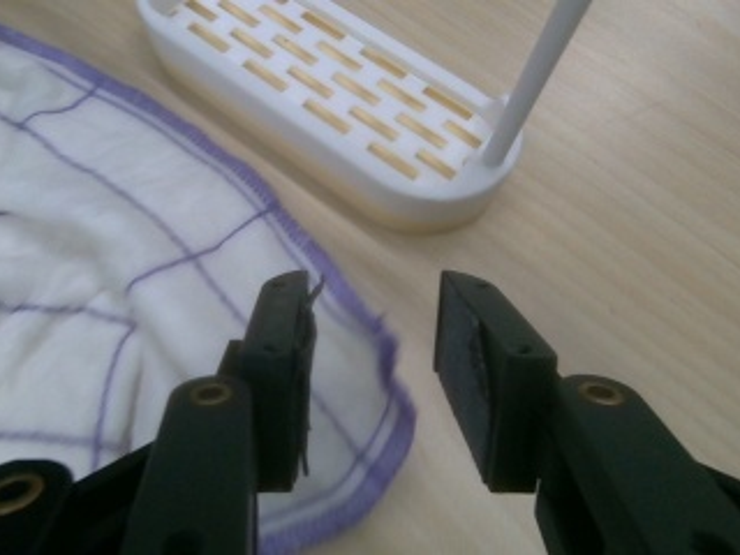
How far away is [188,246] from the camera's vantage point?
181mm

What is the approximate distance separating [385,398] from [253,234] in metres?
0.08

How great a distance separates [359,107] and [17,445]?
16.8cm

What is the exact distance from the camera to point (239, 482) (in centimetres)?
5.3

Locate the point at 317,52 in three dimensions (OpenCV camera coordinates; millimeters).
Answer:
(-22, -93, 206)

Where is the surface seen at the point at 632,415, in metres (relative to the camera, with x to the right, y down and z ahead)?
(0.033, 0.018, 0.067)

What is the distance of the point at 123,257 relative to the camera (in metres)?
0.18

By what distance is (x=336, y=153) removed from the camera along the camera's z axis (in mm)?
174

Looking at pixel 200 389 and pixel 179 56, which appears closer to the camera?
pixel 200 389

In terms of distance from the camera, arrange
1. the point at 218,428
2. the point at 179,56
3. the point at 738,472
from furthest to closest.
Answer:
the point at 179,56 → the point at 738,472 → the point at 218,428

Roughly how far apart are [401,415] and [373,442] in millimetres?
13

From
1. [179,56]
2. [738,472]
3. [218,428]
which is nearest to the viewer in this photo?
[218,428]

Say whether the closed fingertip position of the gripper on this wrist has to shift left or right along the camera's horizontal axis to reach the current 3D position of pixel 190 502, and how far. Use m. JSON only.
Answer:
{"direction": "left", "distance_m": 0.017}

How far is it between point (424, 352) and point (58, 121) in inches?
6.80

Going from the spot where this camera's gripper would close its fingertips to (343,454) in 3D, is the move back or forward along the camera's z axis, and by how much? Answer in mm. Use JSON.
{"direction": "forward", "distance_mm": 47}

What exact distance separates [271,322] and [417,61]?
0.16 meters

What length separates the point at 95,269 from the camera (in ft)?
0.57

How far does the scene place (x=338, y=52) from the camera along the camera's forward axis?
207 mm

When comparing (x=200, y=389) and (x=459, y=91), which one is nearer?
(x=200, y=389)

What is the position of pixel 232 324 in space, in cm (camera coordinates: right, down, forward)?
(-4.8, 1.6, 17.1)

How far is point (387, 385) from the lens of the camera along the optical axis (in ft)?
0.56

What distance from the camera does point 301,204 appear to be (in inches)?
7.56

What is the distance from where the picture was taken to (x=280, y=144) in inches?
7.56

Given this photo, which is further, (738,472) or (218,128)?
(218,128)

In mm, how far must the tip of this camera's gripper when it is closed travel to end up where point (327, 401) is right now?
64

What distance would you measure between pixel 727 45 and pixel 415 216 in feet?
0.60

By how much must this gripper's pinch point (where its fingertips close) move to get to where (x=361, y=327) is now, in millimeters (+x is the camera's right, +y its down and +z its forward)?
(-2, 11, 63)
